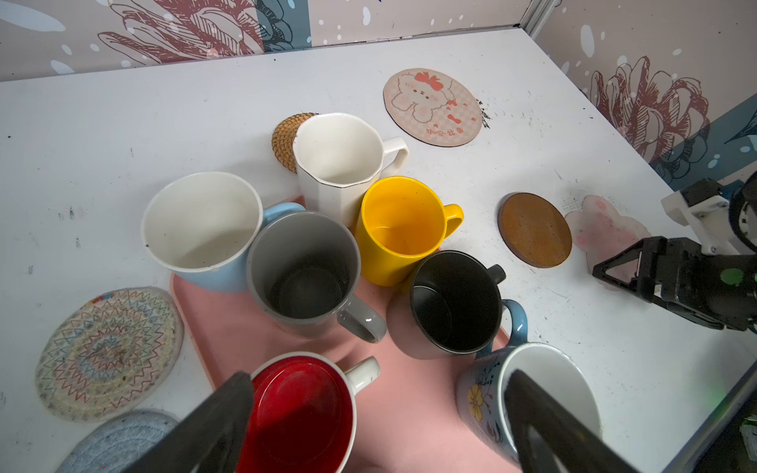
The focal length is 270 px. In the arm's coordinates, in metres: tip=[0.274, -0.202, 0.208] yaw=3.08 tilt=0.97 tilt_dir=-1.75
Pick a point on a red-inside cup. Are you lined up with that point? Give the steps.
Red-inside cup: pixel (301, 426)
Spot straight below the gripper: (346, 385)
Offset right in the image ≈ -0.032 m
Offset up in the image ≈ -0.029 m
Image right, in the arm's axes = (cos(yaw), sin(yaw)) = (cos(3.08), sin(3.08)) = (-0.998, 0.062)
Image up, in the arm's axes = (-sin(yaw), cos(yaw)) = (-0.062, -0.998)
Move = offset right × image right + offset up × image up = -0.032 × (-0.998, 0.062) + (-0.029) × (-0.062, -0.998) = (0.034, 0.027) m
Target = tip + move = (0.274, -0.202) + (0.034, 0.027) = (0.308, -0.175) m
Length of the move = √(0.034² + 0.027²) = 0.043 m
Lined up (within 0.02 m)? 0.043 ≥ 0.02, so no
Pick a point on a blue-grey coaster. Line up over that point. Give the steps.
Blue-grey coaster: pixel (127, 436)
Spot straight below the gripper: (346, 385)
Offset right in the image ≈ -0.174 m
Offset up in the image ≈ -0.033 m
Image right, in the arm's axes = (cos(yaw), sin(yaw)) = (cos(3.08), sin(3.08)) = (-0.998, 0.062)
Image up, in the arm's axes = (-sin(yaw), cos(yaw)) = (-0.062, -0.998)
Move = offset right × image right + offset up × image up = -0.174 × (-0.998, 0.062) + (-0.033) × (-0.062, -0.998) = (0.176, 0.022) m
Target = tip + move = (0.274, -0.202) + (0.176, 0.022) = (0.450, -0.180) m
Length of the move = √(0.176² + 0.022²) = 0.177 m
Lined up to begin with (within 0.02 m)? 0.177 ≥ 0.02, so no
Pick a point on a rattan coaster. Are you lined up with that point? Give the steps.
Rattan coaster: pixel (285, 132)
Spot straight below the gripper: (346, 385)
Offset right in the image ≈ -0.094 m
Offset up in the image ≈ 0.297 m
Image right, in the arm's axes = (cos(yaw), sin(yaw)) = (cos(3.08), sin(3.08)) = (-0.998, 0.062)
Image up, in the arm's axes = (-sin(yaw), cos(yaw)) = (-0.062, -0.998)
Move = offset right × image right + offset up × image up = -0.094 × (-0.998, 0.062) + 0.297 × (-0.062, -0.998) = (0.075, -0.302) m
Target = tip + move = (0.274, -0.202) + (0.075, -0.302) = (0.349, -0.504) m
Length of the move = √(0.075² + (-0.302)²) = 0.311 m
Lined up (within 0.02 m)? 0.311 ≥ 0.02, so no
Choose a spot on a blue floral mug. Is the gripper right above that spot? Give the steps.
Blue floral mug: pixel (540, 360)
Spot straight below the gripper: (346, 385)
Offset right in the image ≈ 0.152 m
Offset up in the image ≈ 0.015 m
Image right, in the arm's axes = (cos(yaw), sin(yaw)) = (cos(3.08), sin(3.08)) = (-0.998, 0.062)
Image up, in the arm's axes = (-sin(yaw), cos(yaw)) = (-0.062, -0.998)
Move = offset right × image right + offset up × image up = 0.152 × (-0.998, 0.062) + 0.015 × (-0.062, -0.998) = (-0.153, -0.006) m
Target = tip + move = (0.274, -0.202) + (-0.153, -0.006) = (0.121, -0.208) m
Length of the move = √((-0.153)² + (-0.006)²) = 0.153 m
Lined up (within 0.02 m)? 0.153 ≥ 0.02, so no
